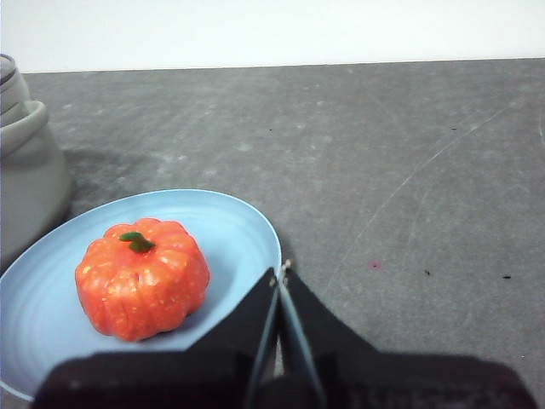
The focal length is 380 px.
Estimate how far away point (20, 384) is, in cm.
22.0
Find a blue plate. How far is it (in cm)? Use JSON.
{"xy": [231, 231], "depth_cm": 32.9}
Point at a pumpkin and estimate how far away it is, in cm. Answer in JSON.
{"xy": [142, 278], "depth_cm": 22.4}
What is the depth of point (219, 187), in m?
0.401
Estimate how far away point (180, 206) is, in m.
0.352
